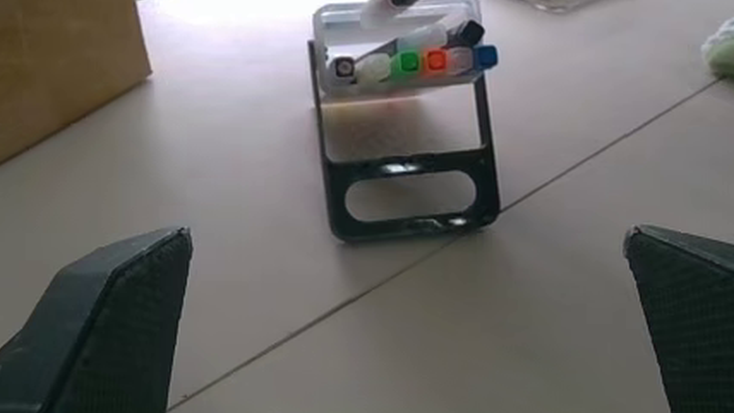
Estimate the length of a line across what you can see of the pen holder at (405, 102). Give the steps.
Actual size ~ 9.2 cm
Opposite edges: (399, 18), (415, 235)
Size in pixels = sqrt((415 - 399)**2 + (235 - 18)**2) = 218 px
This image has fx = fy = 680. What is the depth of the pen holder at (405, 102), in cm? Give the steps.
Depth = focal length * actual size / size in pixels = 680 * 9.2 / 218 = 28.7 cm
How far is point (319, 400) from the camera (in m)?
0.232
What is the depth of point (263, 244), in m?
0.300
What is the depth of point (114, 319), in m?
0.071
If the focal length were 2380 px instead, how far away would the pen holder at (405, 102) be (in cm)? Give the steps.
Depth = focal length * actual size / size in pixels = 2380 * 9.2 / 218 = 100.4 cm
